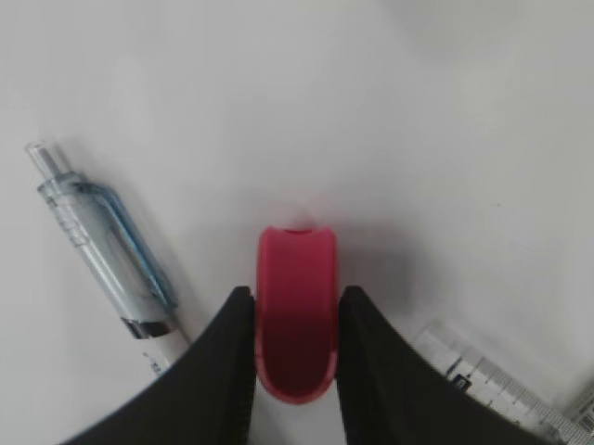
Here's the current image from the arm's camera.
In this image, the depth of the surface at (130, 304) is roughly 0.128 meters.
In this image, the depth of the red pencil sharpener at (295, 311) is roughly 0.104 meters.
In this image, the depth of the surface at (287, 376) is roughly 0.103 meters.
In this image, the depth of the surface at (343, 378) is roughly 0.108 meters.
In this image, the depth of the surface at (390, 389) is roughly 0.073 meters.
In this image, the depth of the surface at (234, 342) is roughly 0.089 meters.
